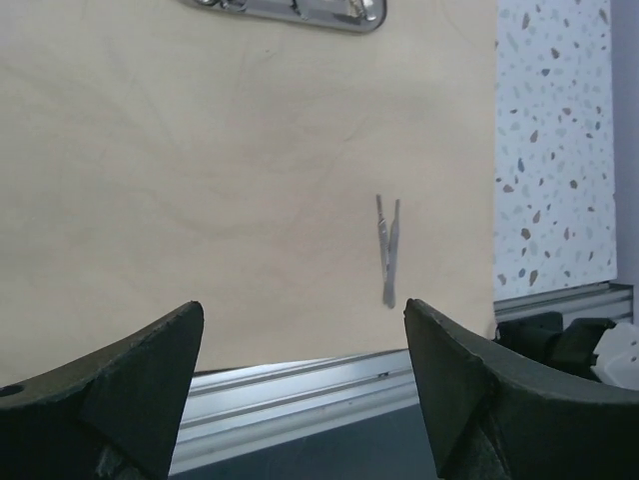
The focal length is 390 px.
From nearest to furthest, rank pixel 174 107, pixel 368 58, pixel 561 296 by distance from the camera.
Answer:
pixel 174 107 → pixel 368 58 → pixel 561 296

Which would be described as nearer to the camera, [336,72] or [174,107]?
[174,107]

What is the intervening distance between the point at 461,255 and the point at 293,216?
0.239 meters

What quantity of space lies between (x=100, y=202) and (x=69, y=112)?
0.078 m

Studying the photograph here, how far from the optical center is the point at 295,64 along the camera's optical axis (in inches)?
16.15

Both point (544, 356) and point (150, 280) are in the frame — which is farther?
point (544, 356)

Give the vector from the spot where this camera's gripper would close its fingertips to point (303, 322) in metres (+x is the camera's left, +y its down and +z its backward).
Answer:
(0.016, 0.060, -0.269)

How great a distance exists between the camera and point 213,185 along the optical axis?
1.235ft

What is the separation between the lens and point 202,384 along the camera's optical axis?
374 millimetres

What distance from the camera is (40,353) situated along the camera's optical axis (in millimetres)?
319

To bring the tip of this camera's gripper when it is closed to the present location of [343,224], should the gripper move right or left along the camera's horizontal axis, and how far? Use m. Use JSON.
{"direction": "right", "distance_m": 0.028}

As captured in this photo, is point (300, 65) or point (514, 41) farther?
point (514, 41)

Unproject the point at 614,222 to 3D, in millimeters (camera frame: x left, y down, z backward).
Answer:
(-496, -35, -662)

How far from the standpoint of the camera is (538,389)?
0.068 m

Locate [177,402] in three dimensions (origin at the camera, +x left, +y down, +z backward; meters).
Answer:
(0.046, 0.050, -0.120)

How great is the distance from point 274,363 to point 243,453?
9.4cm

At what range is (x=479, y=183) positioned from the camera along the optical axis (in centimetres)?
52.4

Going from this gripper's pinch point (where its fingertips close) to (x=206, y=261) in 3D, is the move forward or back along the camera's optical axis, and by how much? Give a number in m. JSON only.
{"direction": "forward", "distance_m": 0.226}

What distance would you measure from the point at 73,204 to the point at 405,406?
417 millimetres

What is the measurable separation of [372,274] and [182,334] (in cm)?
34.3

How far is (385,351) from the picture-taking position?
1.517 ft

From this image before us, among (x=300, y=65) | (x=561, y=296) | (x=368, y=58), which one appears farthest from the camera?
(x=561, y=296)

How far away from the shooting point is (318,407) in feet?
1.399

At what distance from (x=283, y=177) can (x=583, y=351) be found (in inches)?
14.89

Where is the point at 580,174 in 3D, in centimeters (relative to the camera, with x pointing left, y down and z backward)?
(-40.9, -11.0, -61.9)

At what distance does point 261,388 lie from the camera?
1.308 feet

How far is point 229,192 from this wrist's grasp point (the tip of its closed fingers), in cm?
26.1
